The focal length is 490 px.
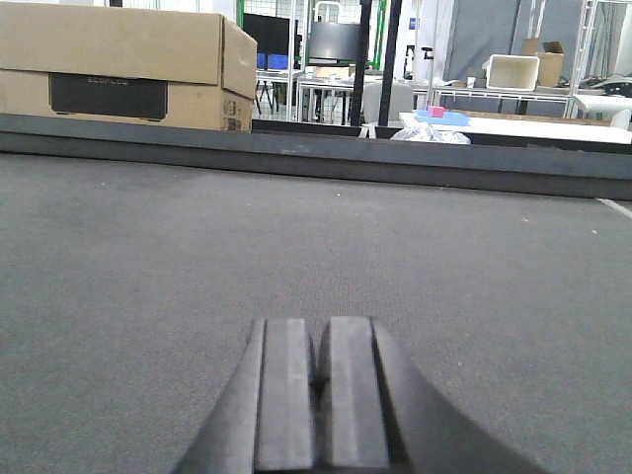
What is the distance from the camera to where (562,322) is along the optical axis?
0.472 metres

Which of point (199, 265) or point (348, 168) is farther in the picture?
point (348, 168)

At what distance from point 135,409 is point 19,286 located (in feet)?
0.780

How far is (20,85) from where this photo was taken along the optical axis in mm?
993

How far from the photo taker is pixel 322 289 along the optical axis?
512mm

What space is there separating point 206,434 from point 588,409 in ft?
1.186

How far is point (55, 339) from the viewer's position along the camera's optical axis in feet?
1.323

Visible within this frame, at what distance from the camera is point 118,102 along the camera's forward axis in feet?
3.223

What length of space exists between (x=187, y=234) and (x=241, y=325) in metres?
0.241

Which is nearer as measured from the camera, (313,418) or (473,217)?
(313,418)

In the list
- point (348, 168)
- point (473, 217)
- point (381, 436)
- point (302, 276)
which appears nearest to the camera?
point (381, 436)

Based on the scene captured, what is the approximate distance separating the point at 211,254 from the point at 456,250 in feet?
1.025

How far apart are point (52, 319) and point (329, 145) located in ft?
2.019

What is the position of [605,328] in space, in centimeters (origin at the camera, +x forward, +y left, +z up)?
(46.6, -27.4, -10.1)

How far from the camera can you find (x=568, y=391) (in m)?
0.372

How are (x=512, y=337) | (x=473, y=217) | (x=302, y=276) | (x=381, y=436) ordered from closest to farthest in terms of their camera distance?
(x=381, y=436), (x=512, y=337), (x=302, y=276), (x=473, y=217)

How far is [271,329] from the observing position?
108 mm

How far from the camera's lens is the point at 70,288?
19.20 inches

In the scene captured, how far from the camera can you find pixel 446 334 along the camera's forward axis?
1.444 feet

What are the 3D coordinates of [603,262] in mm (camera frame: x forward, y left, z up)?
(623, -364, -52)

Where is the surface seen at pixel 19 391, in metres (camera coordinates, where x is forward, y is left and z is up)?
(0.340, 0.203, -0.117)

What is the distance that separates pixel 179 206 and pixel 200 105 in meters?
0.302

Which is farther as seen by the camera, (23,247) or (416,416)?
(23,247)
